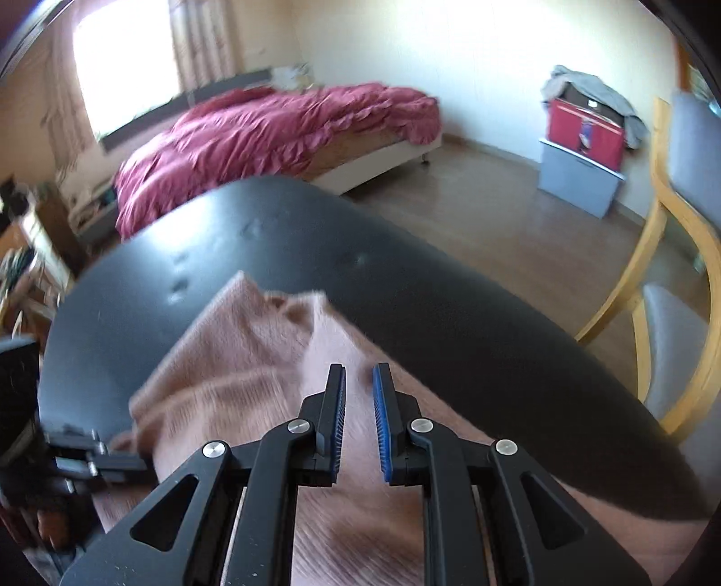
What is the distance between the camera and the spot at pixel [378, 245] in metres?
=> 0.256 meters from the camera.
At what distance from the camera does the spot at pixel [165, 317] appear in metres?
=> Roughly 0.220 meters from the viewpoint.
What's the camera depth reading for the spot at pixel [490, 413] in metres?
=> The spot at pixel [490, 413] sits about 0.139 meters away.
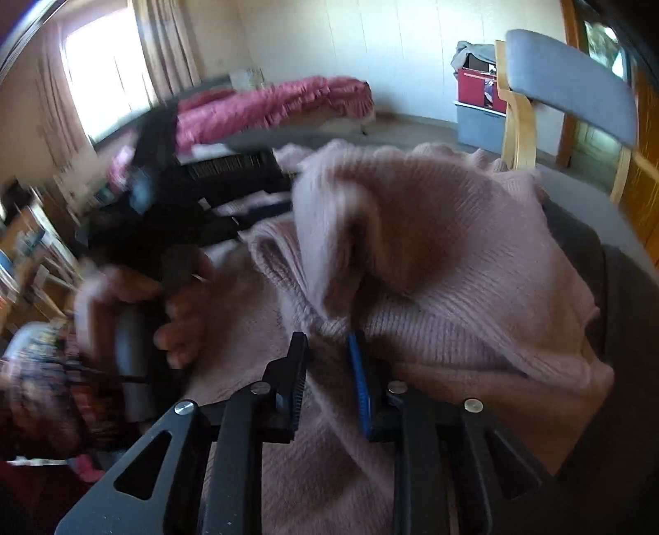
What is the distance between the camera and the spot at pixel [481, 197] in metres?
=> 0.128 meters from the camera.
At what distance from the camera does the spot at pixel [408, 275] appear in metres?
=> Roughly 0.120 meters from the viewpoint.
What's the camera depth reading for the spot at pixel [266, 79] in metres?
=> The spot at pixel [266, 79] sits about 2.496 meters away.
